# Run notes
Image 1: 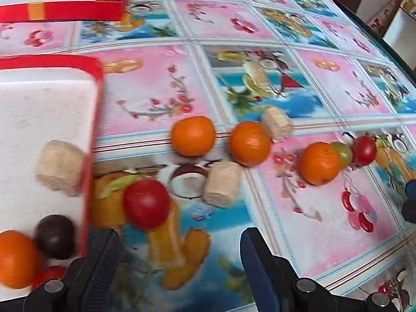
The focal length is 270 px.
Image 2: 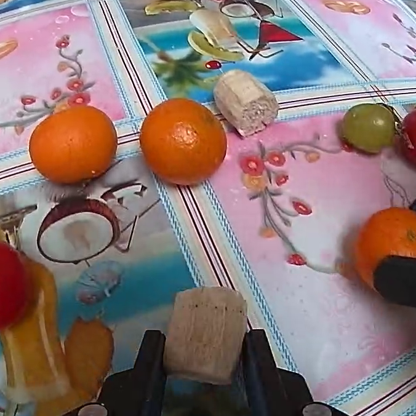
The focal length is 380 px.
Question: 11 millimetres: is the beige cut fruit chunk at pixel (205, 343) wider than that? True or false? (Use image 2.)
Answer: True

